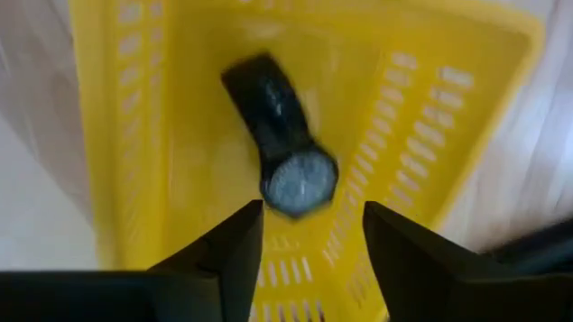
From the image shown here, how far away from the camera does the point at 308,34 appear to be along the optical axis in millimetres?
120

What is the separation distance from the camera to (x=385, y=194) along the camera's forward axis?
0.132 metres

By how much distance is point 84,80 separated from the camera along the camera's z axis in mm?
61

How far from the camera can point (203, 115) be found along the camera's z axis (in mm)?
124

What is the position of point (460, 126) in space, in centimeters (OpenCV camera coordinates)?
(6.1, -1.2, 10.2)

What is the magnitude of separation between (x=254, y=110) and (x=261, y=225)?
4.5cm

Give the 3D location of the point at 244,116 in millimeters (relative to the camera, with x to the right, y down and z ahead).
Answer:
(-16, -17, 116)

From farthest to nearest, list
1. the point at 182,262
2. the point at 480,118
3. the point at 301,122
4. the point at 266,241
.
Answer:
the point at 266,241 → the point at 301,122 → the point at 480,118 → the point at 182,262

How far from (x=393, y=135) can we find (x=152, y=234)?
0.112 meters

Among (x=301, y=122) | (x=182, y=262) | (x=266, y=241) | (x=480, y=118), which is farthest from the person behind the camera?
(x=266, y=241)

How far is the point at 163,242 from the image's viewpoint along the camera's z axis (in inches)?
5.71

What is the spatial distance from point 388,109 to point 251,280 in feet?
0.302

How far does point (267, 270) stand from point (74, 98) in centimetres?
12.3

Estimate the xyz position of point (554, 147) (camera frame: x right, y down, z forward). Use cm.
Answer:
(19.0, -1.0, 20.7)

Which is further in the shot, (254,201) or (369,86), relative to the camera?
(369,86)

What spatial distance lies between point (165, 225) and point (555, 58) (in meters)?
0.232

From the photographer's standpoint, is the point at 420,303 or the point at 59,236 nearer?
the point at 420,303

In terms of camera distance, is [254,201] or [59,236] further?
[59,236]

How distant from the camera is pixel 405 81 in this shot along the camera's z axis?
0.122 metres

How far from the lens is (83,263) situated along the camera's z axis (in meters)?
0.146

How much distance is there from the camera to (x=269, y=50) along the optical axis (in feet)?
0.389

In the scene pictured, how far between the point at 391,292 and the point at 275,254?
9.6 centimetres

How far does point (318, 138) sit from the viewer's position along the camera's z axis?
144mm
